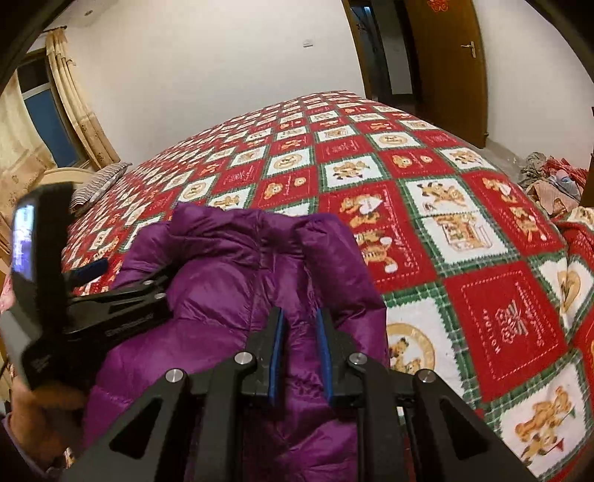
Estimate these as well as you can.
**How far does the surface at (406, 218) sit from the surface at (252, 192)?**
Estimated: 0.224 meters.

**Between the surface at (424, 273) and the surface at (369, 345), which is further from where the shot was taken?**
The surface at (424, 273) sits farther back.

**bedspread visible? Yes or no?**
yes

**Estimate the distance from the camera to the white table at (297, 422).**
The camera can't see the white table from here.

